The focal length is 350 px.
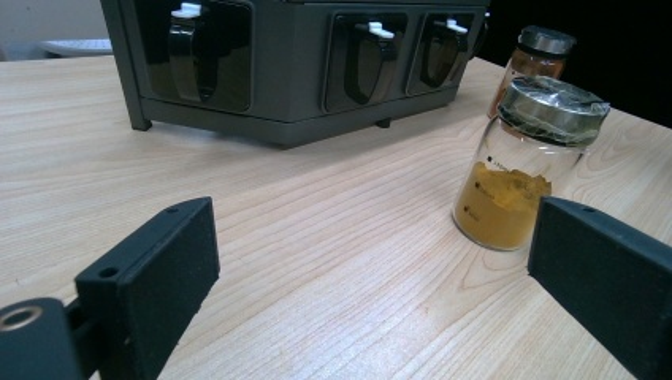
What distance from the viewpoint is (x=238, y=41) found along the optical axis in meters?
0.250

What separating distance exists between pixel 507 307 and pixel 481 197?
7.2 cm

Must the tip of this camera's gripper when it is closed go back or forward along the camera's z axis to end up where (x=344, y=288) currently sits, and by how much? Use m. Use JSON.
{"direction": "forward", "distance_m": 0.084}

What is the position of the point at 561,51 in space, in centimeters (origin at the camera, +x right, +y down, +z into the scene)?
(24.1, -14.9, 36.6)

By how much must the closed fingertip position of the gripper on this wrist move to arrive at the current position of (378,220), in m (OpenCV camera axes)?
(0.021, 0.015, 0.138)

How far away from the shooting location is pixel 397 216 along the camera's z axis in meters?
0.258

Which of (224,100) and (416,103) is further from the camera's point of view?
(416,103)

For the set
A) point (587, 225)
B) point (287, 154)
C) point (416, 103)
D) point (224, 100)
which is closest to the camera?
point (587, 225)

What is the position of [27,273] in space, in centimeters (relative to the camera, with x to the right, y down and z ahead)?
(-16.0, 4.3, 17.7)

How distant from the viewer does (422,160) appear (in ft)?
1.092

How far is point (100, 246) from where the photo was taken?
0.197 metres

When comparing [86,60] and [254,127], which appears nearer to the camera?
[254,127]

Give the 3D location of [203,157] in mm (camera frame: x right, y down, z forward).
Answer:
(-110, -27, 284)

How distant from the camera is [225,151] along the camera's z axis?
0.972 feet

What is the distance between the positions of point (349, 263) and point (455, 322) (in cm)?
6.8

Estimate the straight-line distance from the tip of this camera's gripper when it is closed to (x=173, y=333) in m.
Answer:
0.064

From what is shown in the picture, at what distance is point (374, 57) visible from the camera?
0.281m

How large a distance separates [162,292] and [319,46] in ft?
0.784

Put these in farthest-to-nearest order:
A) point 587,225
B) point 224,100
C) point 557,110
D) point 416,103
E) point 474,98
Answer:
point 474,98
point 416,103
point 224,100
point 557,110
point 587,225

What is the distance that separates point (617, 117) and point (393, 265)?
1.681 feet

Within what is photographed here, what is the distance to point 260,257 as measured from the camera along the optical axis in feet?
0.679

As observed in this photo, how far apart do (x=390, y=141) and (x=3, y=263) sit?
304 millimetres

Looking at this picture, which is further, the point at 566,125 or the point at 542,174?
the point at 542,174

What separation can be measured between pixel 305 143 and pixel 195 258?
0.252 meters

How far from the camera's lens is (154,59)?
26.1cm

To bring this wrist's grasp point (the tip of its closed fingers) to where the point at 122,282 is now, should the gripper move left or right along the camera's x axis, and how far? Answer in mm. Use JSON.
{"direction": "left", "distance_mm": 46}

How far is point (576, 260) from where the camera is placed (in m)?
0.083
